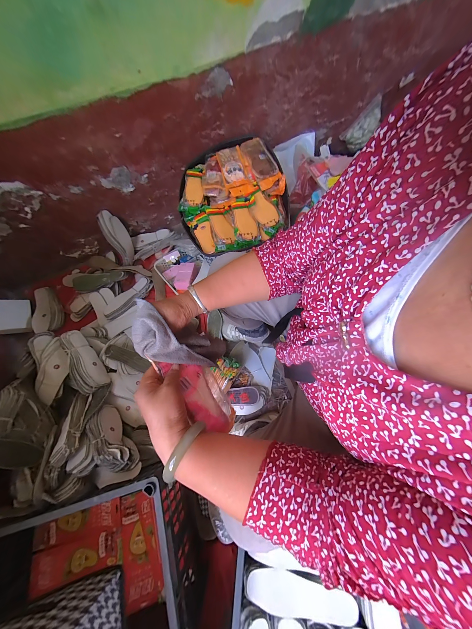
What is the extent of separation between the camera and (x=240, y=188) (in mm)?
665

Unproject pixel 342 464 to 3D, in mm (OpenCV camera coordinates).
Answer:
(130, 183, 242)

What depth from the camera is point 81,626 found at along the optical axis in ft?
1.020

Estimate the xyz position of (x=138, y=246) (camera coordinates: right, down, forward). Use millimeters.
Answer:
(-494, -344, 1006)

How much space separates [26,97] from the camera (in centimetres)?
57.7

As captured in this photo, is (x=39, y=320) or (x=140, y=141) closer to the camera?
(x=140, y=141)

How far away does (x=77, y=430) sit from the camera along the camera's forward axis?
1.907 ft

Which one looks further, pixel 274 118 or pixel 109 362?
pixel 274 118

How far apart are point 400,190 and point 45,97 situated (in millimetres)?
996

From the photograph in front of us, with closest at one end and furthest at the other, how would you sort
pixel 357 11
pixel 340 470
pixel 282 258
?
pixel 340 470 < pixel 282 258 < pixel 357 11

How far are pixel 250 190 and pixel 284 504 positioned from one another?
2.529ft

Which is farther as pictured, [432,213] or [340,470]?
[340,470]

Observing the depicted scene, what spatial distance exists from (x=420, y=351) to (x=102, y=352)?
2.960 feet

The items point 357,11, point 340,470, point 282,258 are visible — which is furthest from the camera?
point 357,11

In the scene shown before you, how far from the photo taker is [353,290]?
0.653ft

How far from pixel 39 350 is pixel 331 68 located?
1.543 m

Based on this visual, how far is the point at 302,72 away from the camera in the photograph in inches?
29.45

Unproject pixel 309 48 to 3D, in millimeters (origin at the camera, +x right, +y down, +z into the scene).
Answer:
(258, -932, 697)

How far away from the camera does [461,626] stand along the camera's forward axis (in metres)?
0.124

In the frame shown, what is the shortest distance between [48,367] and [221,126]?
3.668 ft

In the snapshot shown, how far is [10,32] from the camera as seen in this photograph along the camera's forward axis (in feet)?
1.594

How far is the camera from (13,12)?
466mm

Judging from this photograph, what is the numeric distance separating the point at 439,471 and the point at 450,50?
173.0 centimetres
